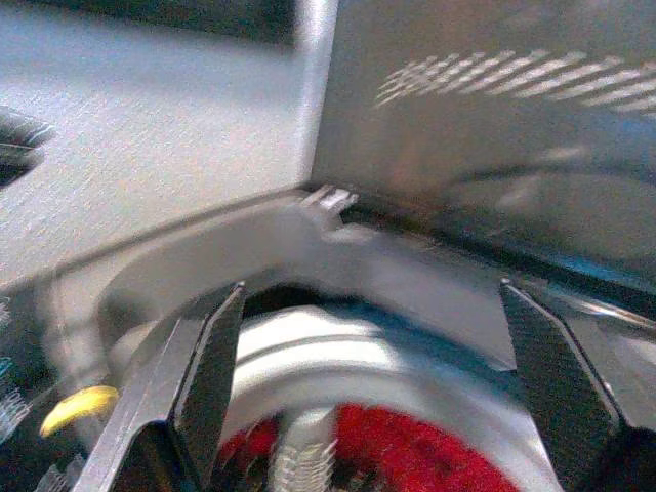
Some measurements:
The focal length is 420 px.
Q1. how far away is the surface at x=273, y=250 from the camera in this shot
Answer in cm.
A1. 41.2 cm

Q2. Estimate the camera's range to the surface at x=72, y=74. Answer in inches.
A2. 15.6 in

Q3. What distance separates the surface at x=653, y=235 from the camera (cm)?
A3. 29.3 cm

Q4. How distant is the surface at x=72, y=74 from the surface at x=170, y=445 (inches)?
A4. 17.4 in

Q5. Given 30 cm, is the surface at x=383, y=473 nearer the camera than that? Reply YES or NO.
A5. NO

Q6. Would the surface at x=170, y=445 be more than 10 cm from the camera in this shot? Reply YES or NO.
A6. NO

